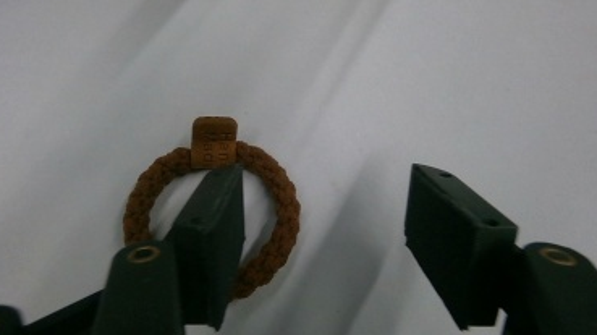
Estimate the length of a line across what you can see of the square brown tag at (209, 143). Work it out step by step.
Actual span ≈ 1.5 cm
Endpoints: (191, 143), (237, 143)
Apparent span = 237 − 191 = 46 px
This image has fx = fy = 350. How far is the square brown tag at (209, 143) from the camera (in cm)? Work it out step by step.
Distance = focal length × actual span ÷ apparent span = 350 × 1.5 ÷ 46 = 11.4 cm
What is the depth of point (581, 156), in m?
0.143
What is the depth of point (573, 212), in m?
0.135
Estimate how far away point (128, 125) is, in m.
0.126
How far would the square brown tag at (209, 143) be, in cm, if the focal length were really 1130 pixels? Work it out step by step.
Distance = focal length × actual span ÷ apparent span = 1130 × 1.5 ÷ 46 = 36.8 cm
